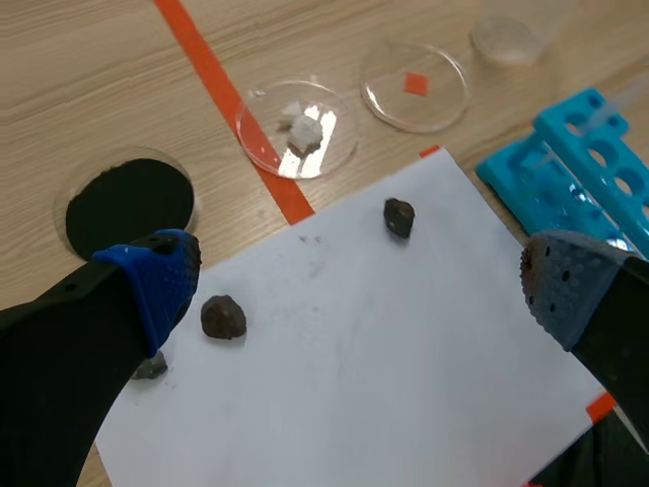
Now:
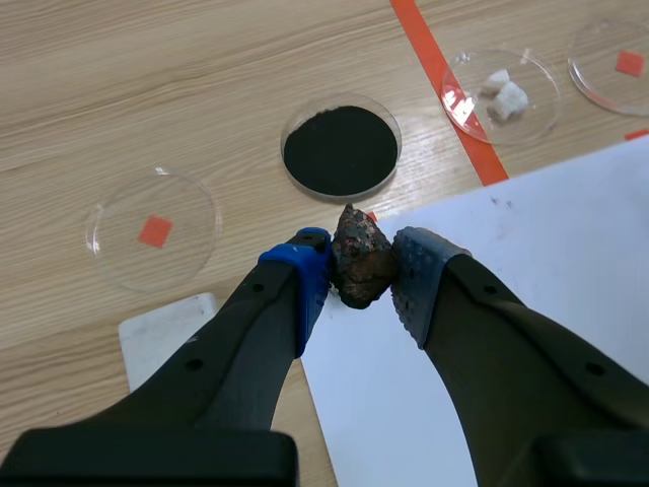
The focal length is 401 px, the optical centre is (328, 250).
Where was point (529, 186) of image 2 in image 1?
[336, 217]
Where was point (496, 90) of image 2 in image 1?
[290, 124]
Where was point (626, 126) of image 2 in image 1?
[420, 144]
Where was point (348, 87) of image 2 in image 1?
[136, 138]
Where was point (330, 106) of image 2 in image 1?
[116, 162]
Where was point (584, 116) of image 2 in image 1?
[381, 138]
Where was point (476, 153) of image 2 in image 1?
[279, 191]
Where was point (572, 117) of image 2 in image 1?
[370, 140]
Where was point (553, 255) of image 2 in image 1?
[365, 285]
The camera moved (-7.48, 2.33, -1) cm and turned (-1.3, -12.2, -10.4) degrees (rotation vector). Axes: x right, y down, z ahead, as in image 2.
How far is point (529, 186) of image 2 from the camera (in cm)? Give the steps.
Same point in image 1: (336, 217)
Lens distortion: small
Corrected for the turn = (336, 217) rotated by (1.3, 12.2, 10.4) degrees = (430, 217)
Parallax in x = 430 - 529 = -99 px
Pixels from centre = 430 - 328 = 102 px
Depth = (focal length · move right - pixels from centre · move ahead) / parallax = (401 · (-7.48) - 102 · (-1)) / (-99) = (-2999.48 - (-102)) / (-99) = -2897.48 / (-99) = 29.3 cm
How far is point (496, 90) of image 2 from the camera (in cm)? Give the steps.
Same point in image 1: (290, 124)
Lens distortion: small
Corrected for the turn = (290, 124) rotated by (1.3, 12.2, 10.4) degrees = (400, 116)
Parallax in x = 400 - 496 = -96 px
Pixels from centre = 400 - 328 = 72 px
Depth = (focal length · move right - pixels from centre · move ahead) / parallax = (401 · (-7.48) - 72 · (-1)) / (-96) = (-2999.48 - (-72)) / (-96) = -2927.48 / (-96) = 30.5 cm
